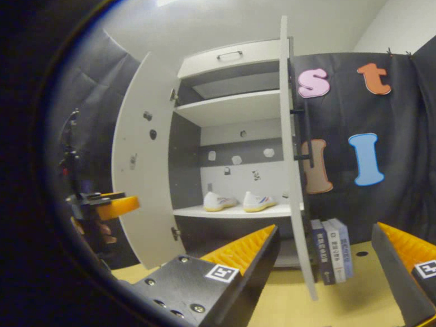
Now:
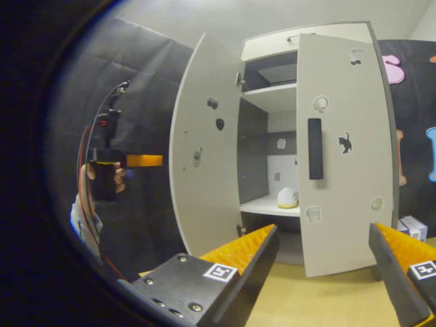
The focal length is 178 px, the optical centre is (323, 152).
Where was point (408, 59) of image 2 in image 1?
[335, 72]
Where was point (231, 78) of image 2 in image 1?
[166, 93]
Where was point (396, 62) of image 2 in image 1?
[323, 75]
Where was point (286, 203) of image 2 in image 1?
[212, 207]
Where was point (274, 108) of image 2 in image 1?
[207, 123]
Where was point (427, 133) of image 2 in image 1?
[350, 141]
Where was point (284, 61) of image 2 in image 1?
[218, 77]
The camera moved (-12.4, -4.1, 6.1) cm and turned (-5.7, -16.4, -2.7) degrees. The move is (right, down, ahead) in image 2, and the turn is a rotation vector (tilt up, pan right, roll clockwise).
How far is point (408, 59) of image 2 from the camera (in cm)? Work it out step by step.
Same point in image 1: (335, 72)
Lens distortion: too large to triangulate
Estimated depth ≈ 85.2 cm
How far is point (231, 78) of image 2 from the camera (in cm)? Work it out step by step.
Same point in image 1: (166, 93)
Lens distortion: too large to triangulate
Estimated depth ≈ 51.3 cm
